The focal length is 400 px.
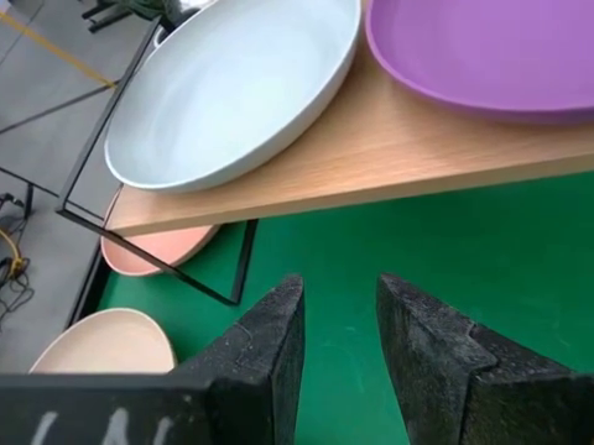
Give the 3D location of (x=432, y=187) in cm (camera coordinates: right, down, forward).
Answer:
(6.3, -1.6, 18.5)

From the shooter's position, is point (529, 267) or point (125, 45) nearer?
point (529, 267)

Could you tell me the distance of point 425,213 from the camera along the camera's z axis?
1.128 ft

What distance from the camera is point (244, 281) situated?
1.303 ft

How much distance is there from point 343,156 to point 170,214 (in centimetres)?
11.6

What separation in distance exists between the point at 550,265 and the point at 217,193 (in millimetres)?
234

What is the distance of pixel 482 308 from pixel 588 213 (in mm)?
104

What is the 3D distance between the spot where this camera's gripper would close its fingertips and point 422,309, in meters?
0.03

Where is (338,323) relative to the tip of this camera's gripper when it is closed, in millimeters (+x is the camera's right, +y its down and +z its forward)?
(22, 63, 220)

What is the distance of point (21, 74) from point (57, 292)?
2.82 m

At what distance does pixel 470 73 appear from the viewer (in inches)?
7.98

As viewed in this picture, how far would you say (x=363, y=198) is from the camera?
20.0cm

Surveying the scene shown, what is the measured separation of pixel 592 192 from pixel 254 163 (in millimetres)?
252

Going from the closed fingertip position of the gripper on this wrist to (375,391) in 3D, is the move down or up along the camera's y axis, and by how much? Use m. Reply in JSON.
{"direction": "down", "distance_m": 0.102}

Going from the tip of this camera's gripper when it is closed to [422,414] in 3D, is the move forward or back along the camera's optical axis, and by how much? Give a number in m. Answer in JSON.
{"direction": "back", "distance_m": 0.034}

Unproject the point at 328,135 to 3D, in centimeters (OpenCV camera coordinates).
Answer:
(1.8, -4.9, 22.5)

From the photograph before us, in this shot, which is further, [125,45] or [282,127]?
[125,45]

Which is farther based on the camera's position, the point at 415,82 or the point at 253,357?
the point at 415,82

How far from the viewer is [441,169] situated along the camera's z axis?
0.18 metres

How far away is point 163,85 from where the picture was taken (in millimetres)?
324

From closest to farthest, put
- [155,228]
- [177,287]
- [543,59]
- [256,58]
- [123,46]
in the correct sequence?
[543,59], [155,228], [256,58], [177,287], [123,46]

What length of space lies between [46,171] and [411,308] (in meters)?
2.76

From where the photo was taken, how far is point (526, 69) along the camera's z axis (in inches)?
7.41

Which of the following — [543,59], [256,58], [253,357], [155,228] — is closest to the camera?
[253,357]

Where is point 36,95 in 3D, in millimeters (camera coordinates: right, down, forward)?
(-2032, -990, 3151)

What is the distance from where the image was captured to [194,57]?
0.33 meters

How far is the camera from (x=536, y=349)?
10.00 inches
